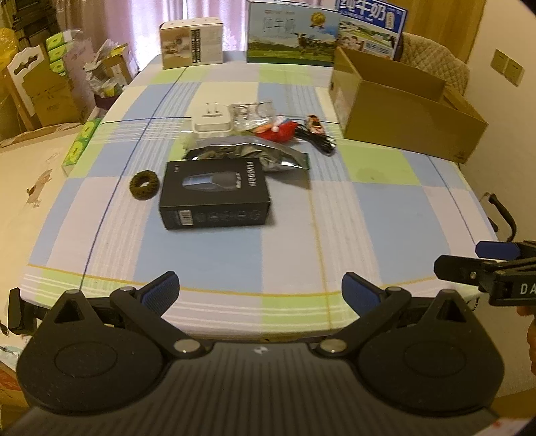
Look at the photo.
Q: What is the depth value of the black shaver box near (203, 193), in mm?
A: 277 mm
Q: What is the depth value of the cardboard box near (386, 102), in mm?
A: 363 mm
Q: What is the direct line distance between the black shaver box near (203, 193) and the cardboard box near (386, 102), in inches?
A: 13.3 in
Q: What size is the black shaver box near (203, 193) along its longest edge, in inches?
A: 4.9 in
